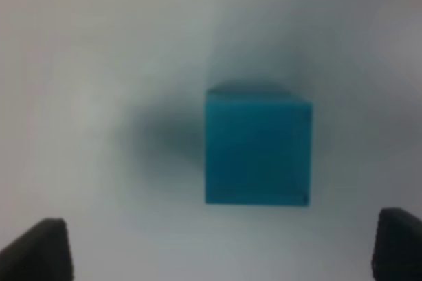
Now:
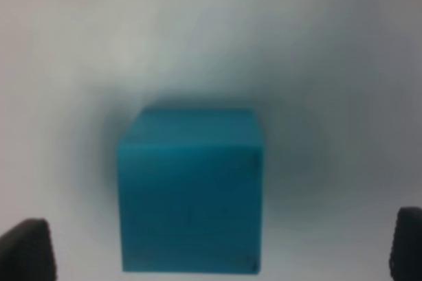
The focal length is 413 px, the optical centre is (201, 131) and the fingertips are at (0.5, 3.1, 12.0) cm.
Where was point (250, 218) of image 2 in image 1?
[303, 161]
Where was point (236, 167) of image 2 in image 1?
[293, 121]
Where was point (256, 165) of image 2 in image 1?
[307, 118]
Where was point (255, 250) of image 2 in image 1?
[306, 186]
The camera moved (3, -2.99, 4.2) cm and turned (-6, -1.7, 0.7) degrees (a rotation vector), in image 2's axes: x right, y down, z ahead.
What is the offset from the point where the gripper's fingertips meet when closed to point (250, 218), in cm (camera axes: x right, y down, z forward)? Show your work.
In image 1: (303, 161)
Lens distortion: small
With the camera's turn undone = (303, 161) rotated by (6, 1.7, -0.7) degrees = (316, 116)
Parallax in y = 116 - 218 = -102 px
Pixels from centre = 116 - 131 = -15 px
Depth = (focal length · move down - pixels from centre · move ahead) / parallax = (413 · (-2.99) - (-15) · 4.2) / (-102) = (-1234.87 - (-63)) / (-102) = -1171.87 / (-102) = 11.5 cm
Right of the camera = (x - centre x) · depth / focal length = (250 - 201) · 11.5 / 413 = 1.4 cm
Down from the camera = (y - centre y) · depth / focal length = (218 - 131) · 11.5 / 413 = 2.4 cm
From the fingertips = (right, down, depth) - fingertips = (1.4, 2.4, 11.5) - (0.5, 3.1, 12.0) = (0.9, -0.7, -0.5) cm
Would closing now pinch that exact spot? yes
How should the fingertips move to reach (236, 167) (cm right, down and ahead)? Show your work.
In image 1: (293, 121)
Lens distortion: small
With the camera's turn undone = (293, 121) rotated by (6, 1.7, -0.7) degrees = (306, 76)
Parallax in y = 76 - 167 = -91 px
Pixels from centre = 76 - 131 = -55 px
Depth = (focal length · move down - pixels from centre · move ahead) / parallax = (413 · (-2.99) - (-55) · 4.2) / (-91) = (-1234.87 - (-231)) / (-91) = -1003.87 / (-91) = 11.0 cm
Right of the camera = (x - centre x) · depth / focal length = (236 - 201) · 11.0 / 413 = 0.9 cm
Down from the camera = (y - centre y) · depth / focal length = (167 - 131) · 11.0 / 413 = 1.0 cm
From the fingertips = (right, down, depth) - fingertips = (0.9, 1.0, 11.0) - (0.5, 3.1, 12.0) = (0.4, -2.1, -1.0) cm
Would closing now pinch that exact spot? no
